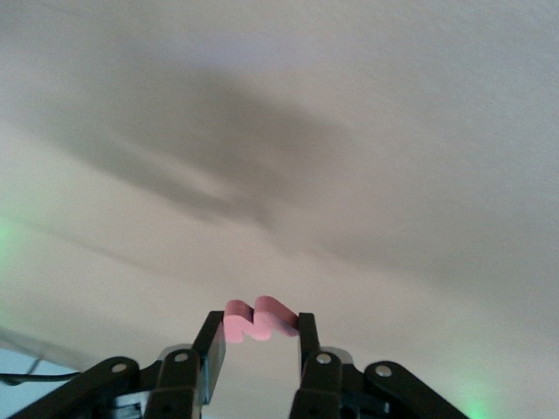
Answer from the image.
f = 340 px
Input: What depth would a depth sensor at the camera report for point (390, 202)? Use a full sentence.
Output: The camera's distance to point (390, 202) comes out to 17.3 centimeters.
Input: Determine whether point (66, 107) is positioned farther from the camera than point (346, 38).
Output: Yes
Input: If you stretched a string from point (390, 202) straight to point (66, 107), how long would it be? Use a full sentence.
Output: The distance separating point (390, 202) and point (66, 107) is roughly 16.8 centimeters.
